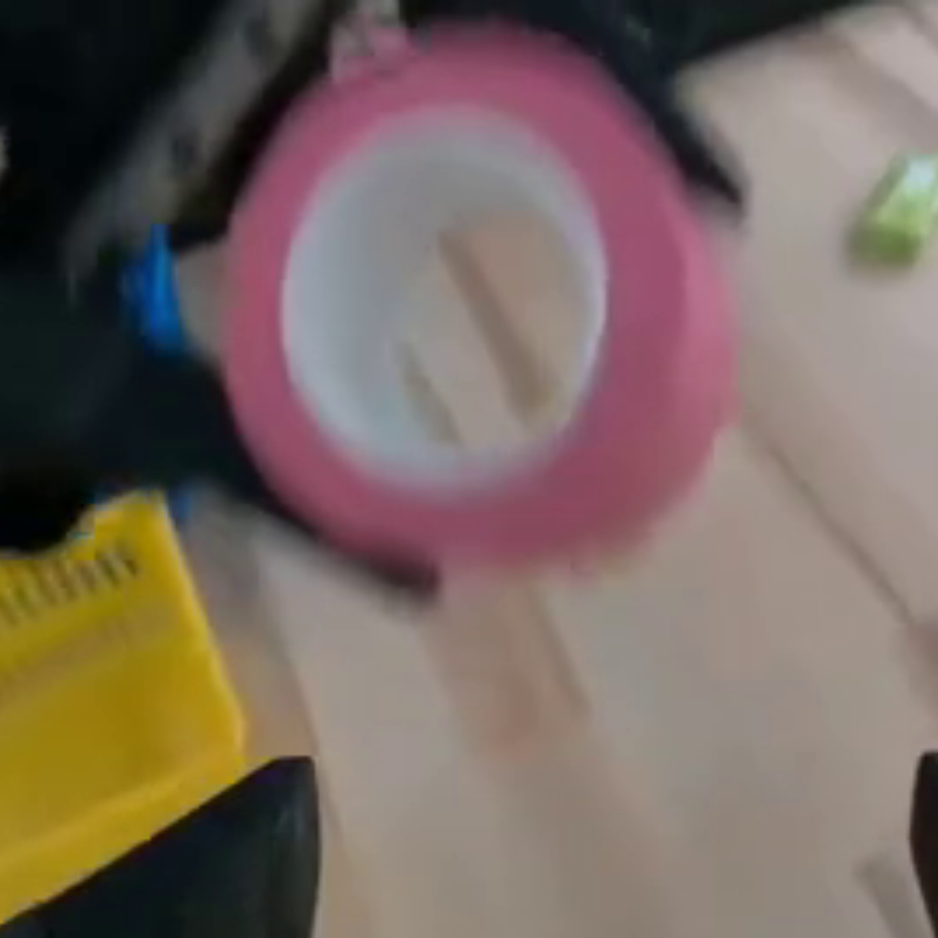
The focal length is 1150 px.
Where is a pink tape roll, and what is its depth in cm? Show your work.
Position in the image: (477, 124)
Edges: (229, 297), (726, 297)
Apparent size = 726 - 229 = 497 px
Physical size ≈ 6.3 cm
Distance = focal length · physical size / apparent size = 1150 · 6.3 / 497 = 14.6 cm
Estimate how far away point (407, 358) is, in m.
0.481
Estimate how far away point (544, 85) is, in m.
0.131
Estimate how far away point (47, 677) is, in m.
0.396
